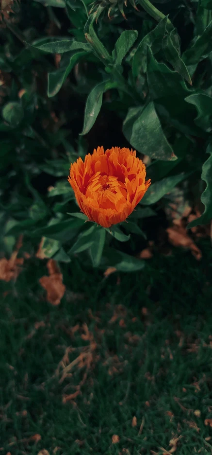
Q: I'd like to know the distance between the surface at column 18, row 145 and the small green leaf located at column 143, row 45. In centimetres, please. A rough figure will do.
A: 17
Q: Of the brown debris on grass located at column 53, row 283 and the small green leaf located at column 143, row 45, which lies nearer to the camera?
A: small green leaf
Q: What's the distance from my viewpoint to the broad green leaf located at column 174, row 99 in centimetres? A rough figure will do.
A: 49
Q: Is the orange flower set back farther from the camera than the surface at column 107, row 373?
A: No.
Q: Under 29 cm from the camera, the surface at column 18, row 145?
A: No.
Q: distance from camera to the surface at column 147, row 332 in centimetres? A rough figure will do.
A: 55
